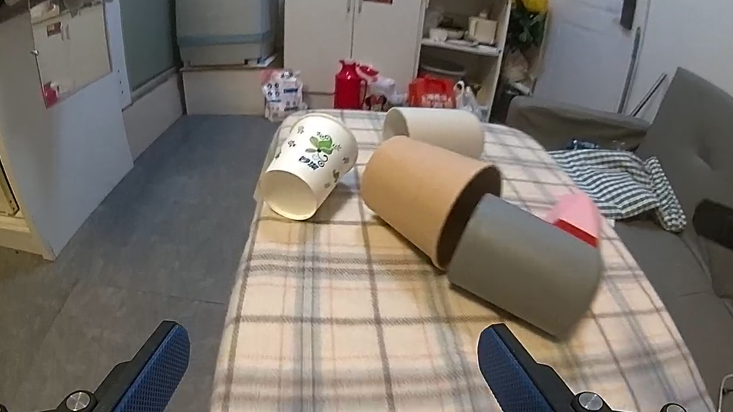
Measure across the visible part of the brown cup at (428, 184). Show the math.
True size ≈ 7.3 cm
Endpoints: (395, 229), (453, 152)
Size in pixels = √((453 - 395)² + (229 - 152)²) = 96 px
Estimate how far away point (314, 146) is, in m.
0.297
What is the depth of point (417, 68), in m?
1.716
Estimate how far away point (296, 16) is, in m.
1.588
